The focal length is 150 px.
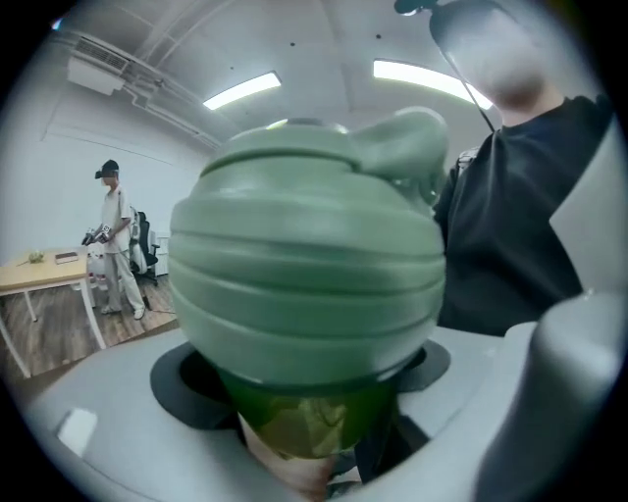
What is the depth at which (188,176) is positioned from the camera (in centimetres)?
247.5

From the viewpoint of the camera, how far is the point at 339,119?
2.482 m

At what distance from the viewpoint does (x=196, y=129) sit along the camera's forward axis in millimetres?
1825

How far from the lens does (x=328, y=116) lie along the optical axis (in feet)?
8.009

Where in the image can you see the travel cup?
(305, 432)

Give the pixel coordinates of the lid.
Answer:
(309, 265)

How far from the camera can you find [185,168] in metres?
2.338
